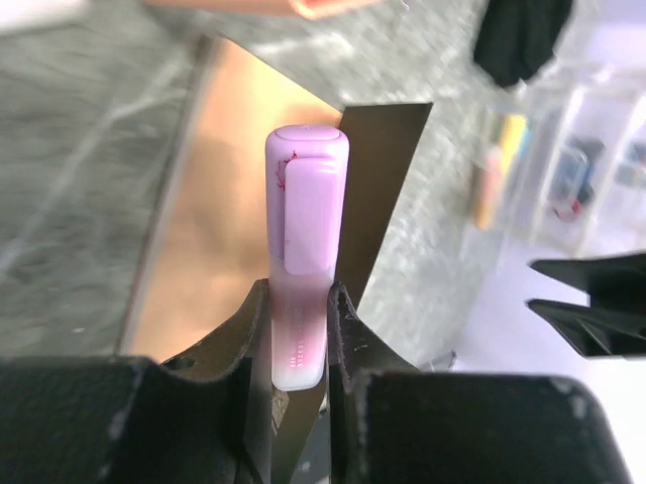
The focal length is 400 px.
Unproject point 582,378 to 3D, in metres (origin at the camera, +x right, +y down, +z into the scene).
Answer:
(0.478, 0.246, 0.714)

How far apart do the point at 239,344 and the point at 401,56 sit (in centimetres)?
27.8

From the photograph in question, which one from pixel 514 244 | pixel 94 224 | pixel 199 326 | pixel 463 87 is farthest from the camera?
pixel 514 244

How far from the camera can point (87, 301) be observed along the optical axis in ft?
0.601

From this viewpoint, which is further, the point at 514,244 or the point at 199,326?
the point at 514,244

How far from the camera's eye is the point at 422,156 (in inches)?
15.14

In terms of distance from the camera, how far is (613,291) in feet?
1.192

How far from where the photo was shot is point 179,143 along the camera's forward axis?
0.188 metres

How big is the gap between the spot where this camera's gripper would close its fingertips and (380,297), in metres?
0.294

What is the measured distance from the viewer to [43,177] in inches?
5.96

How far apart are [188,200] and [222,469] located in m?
0.161

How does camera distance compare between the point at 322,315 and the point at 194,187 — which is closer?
the point at 322,315

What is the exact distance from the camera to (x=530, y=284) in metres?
0.766

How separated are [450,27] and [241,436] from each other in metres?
0.368

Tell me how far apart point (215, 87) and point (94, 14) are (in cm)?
5.8

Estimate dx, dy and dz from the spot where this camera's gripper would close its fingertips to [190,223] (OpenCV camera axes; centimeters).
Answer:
(-6.4, -2.9, 6.0)

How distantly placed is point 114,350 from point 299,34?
0.196 metres

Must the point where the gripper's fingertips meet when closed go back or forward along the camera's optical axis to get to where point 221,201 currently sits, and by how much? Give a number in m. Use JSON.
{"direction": "forward", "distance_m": 0.070}

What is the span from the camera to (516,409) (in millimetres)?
31

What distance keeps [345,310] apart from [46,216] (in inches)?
5.06

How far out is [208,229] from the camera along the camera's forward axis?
22.0cm

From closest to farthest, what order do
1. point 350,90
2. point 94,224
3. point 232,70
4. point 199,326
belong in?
1. point 94,224
2. point 232,70
3. point 199,326
4. point 350,90

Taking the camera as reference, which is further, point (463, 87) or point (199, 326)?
point (463, 87)

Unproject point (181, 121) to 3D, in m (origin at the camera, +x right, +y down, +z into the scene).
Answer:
(-0.066, -0.058, 0.185)

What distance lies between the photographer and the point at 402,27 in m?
0.285

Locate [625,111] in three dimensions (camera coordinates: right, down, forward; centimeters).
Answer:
(35.1, -15.4, 45.2)

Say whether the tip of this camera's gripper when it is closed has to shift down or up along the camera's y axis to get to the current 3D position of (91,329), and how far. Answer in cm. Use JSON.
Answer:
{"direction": "down", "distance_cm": 2.3}
